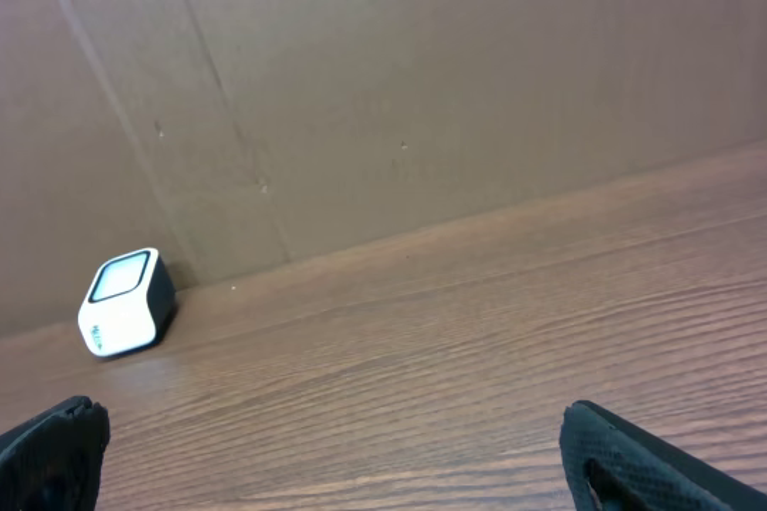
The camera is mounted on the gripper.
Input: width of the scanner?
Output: Around 11.9 centimetres, I'd say.
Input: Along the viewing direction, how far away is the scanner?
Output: I'd estimate 54.3 centimetres.
